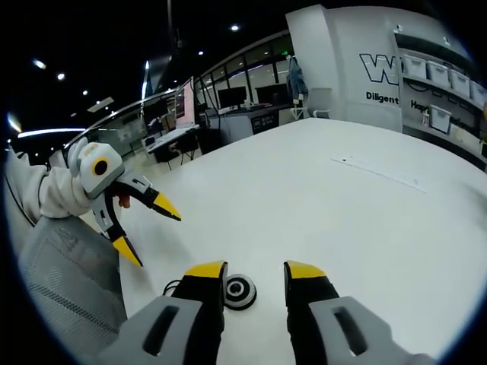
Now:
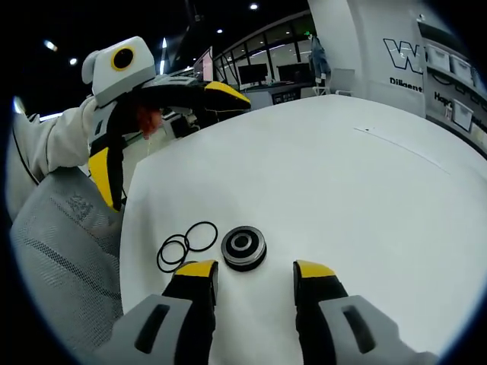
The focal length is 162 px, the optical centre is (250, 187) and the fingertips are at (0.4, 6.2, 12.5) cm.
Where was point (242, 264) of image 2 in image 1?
[238, 306]
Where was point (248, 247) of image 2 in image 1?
[241, 293]
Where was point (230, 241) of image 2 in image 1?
[226, 287]
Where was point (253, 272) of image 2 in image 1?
[247, 309]
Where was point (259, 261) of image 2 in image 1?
[252, 301]
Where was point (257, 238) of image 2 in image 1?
[248, 284]
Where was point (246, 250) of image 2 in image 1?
[239, 295]
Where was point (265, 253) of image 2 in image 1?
[256, 294]
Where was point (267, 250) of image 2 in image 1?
[257, 291]
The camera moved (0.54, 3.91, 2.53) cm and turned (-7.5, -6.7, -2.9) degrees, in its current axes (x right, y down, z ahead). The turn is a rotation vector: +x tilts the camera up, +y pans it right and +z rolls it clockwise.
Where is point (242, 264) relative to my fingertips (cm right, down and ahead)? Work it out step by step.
Match in image 1: (238, 306)
Lens distortion: too large to triangulate
Estimated depth ≈ 12.6 cm
Right of the camera ≈ -0.6 cm
Down from the camera ≈ 6.6 cm
From the fingertips = (right, down, depth) - fingertips = (-0.6, 6.6, 12.6) - (0.4, 6.2, 12.5) = (-1.0, 0.4, 0.1) cm
Would the fingertips close on that exact spot? yes
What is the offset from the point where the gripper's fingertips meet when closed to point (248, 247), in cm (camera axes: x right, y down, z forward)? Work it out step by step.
Match in image 1: (241, 293)
Lens distortion: too large to triangulate
Estimated depth ≈ 13.4 cm
Right of the camera ≈ -0.2 cm
Down from the camera ≈ 5.3 cm
From the fingertips = (right, down, depth) - fingertips = (-0.2, 5.3, 13.4) - (0.4, 6.2, 12.5) = (-0.6, -0.9, 0.9) cm
Would the fingertips close on that exact spot? maybe
